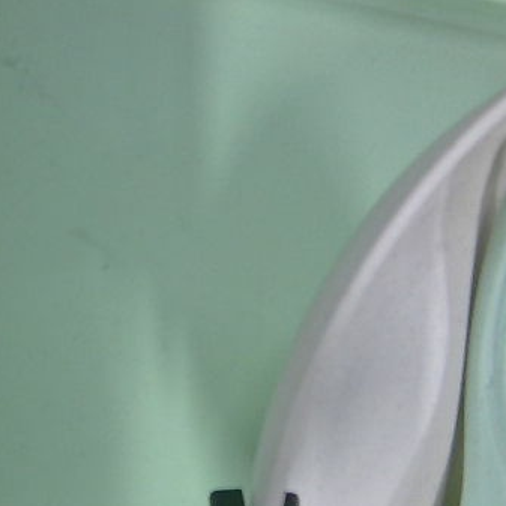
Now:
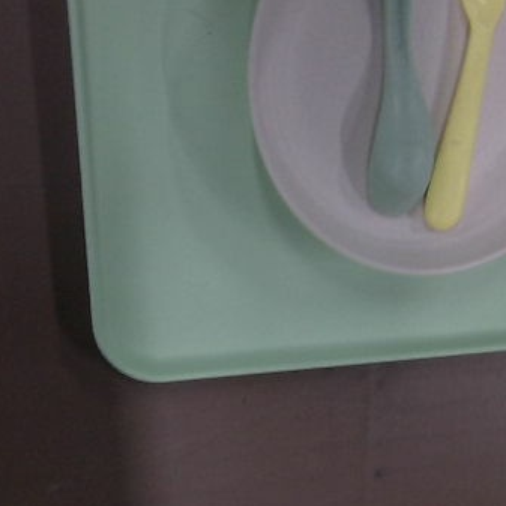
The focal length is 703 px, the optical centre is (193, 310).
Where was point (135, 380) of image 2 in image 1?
out of view
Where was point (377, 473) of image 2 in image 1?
out of view
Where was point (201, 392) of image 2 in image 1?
out of view
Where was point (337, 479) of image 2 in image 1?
out of view
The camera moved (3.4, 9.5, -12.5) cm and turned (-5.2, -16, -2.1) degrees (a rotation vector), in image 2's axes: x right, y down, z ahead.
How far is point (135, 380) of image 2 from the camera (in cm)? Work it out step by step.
In image 1: out of view, so can't triangulate
Estimated depth ~ 37.3 cm
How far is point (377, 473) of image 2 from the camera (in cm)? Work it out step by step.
In image 1: out of view, so can't triangulate
Estimated depth ~ 42.4 cm
